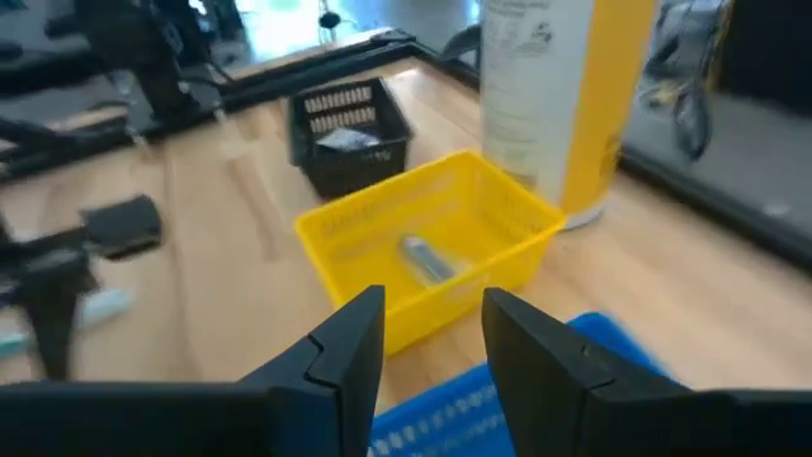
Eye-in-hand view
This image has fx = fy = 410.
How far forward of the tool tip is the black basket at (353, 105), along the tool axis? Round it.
41 centimeters

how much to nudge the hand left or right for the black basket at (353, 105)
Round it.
7 centimeters left

